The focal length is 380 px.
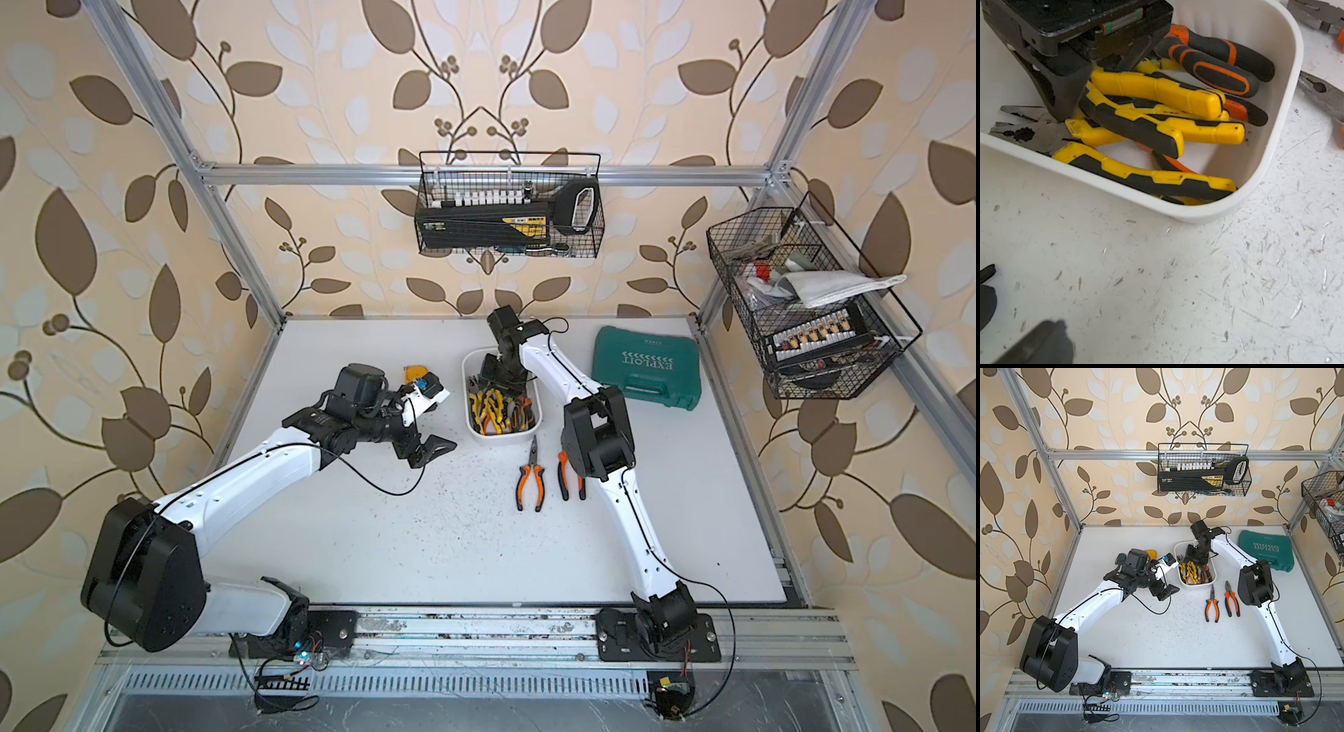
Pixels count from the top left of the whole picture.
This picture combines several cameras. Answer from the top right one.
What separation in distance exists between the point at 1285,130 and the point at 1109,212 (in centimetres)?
14.4

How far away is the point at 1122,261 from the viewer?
10.96 inches

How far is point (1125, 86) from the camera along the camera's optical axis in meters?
0.274

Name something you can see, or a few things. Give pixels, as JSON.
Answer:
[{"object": "white storage box", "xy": [1215, 210]}]

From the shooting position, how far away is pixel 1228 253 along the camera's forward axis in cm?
26.5

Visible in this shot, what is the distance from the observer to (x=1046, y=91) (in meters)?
0.245

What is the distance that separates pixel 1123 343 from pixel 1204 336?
5.0cm

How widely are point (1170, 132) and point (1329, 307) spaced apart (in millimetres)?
151

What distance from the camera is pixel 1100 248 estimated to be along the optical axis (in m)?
0.285

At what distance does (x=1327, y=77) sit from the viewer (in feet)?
0.954

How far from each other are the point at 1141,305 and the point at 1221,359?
0.060 meters

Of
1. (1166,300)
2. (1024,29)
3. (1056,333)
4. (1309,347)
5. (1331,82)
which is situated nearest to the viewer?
(1056,333)

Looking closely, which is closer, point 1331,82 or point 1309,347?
point 1309,347

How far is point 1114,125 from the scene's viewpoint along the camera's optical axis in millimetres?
269

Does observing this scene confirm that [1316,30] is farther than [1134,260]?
Yes

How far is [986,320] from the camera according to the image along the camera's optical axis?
277 mm

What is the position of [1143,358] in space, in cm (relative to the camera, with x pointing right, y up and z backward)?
(-0.7, -10.0, -25.7)

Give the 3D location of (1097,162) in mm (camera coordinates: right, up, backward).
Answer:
(-39, 13, -262)
